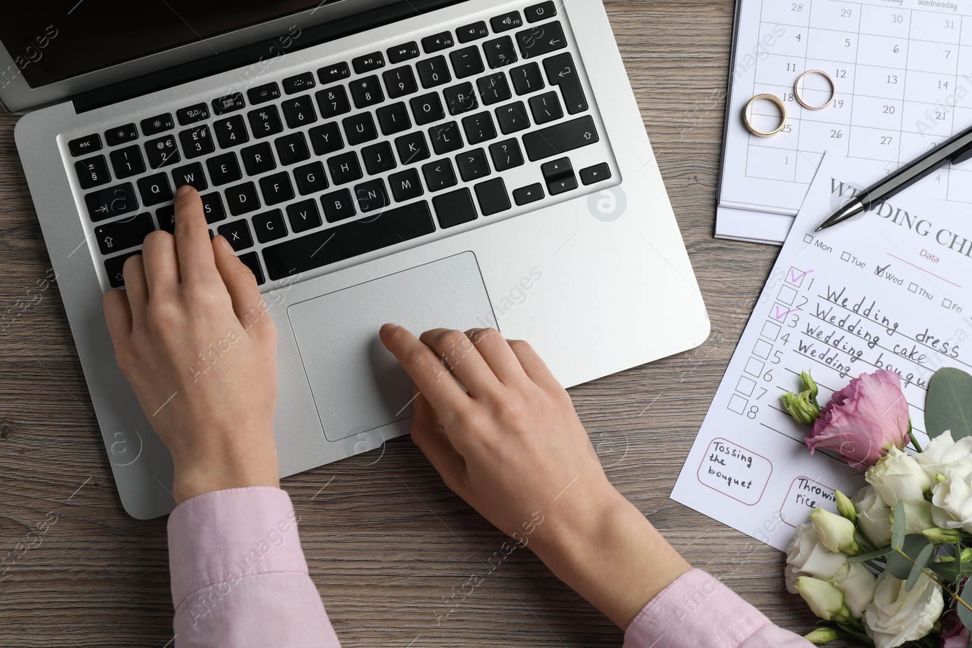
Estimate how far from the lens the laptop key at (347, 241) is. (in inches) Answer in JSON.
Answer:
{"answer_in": 17.0}
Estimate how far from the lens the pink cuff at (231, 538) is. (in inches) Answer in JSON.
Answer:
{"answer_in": 15.9}
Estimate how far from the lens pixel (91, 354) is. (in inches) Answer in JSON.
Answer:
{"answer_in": 17.2}
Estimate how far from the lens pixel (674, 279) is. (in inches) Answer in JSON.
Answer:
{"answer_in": 17.5}
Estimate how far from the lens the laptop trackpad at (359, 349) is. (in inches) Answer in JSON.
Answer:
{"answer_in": 17.0}
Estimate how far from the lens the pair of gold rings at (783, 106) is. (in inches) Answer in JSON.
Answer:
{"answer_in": 18.6}
